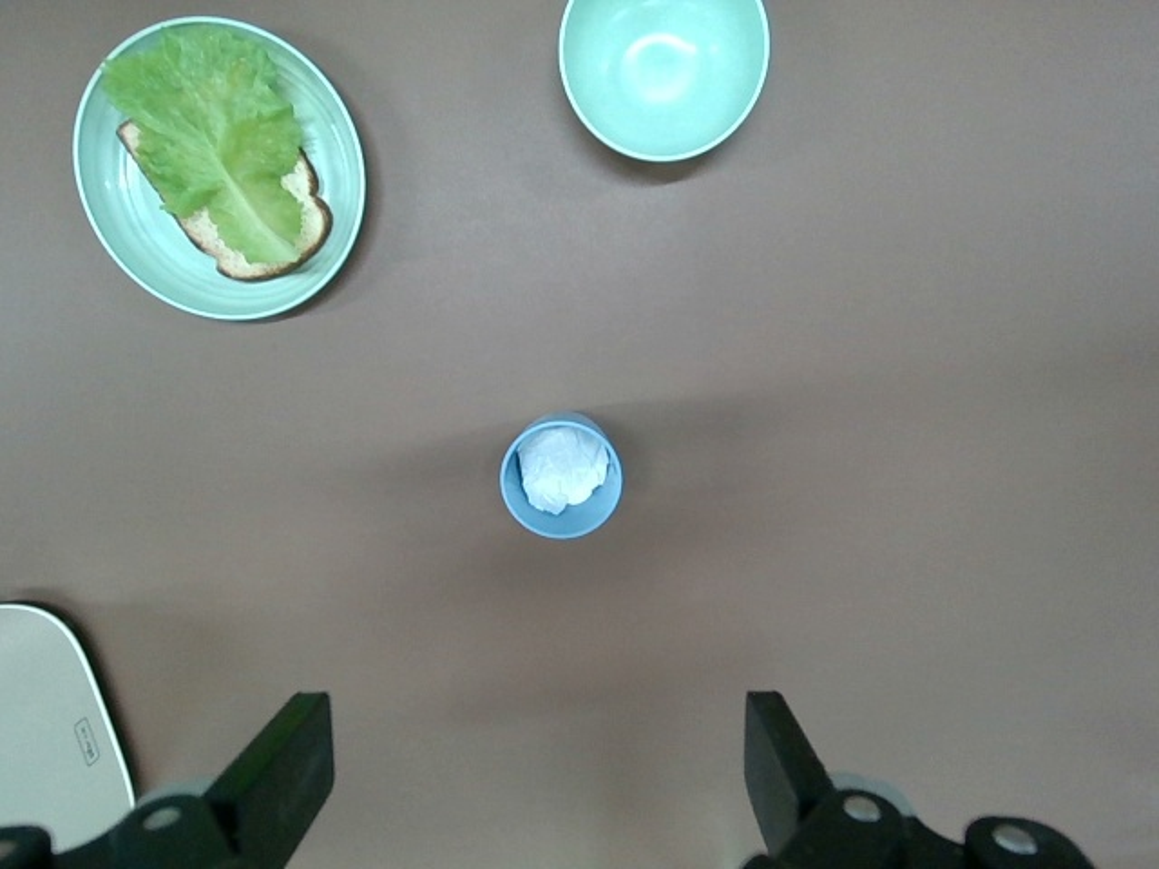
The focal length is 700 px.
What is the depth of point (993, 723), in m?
0.614
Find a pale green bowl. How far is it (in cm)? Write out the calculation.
Location: (661, 73)
Endpoints: (564, 80), (763, 80)
Size in pixels = 763 − 564 = 199 px
True size ≈ 13.0 cm
Depth = focal length × true size ÷ size in pixels = 700 × 13.0 ÷ 199 = 45.7 cm
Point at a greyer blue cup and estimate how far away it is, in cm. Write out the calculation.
Location: (585, 516)
Endpoints: (528, 428), (595, 529)
Size in pixels = √((595 − 528)² + (529 − 428)²) = 121 px
True size ≈ 8.4 cm
Depth = focal length × true size ÷ size in pixels = 700 × 8.4 ÷ 121 = 48.6 cm
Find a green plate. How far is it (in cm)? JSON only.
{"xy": [147, 243], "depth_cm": 50.5}
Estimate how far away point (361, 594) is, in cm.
57.8
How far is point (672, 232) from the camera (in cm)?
51.9
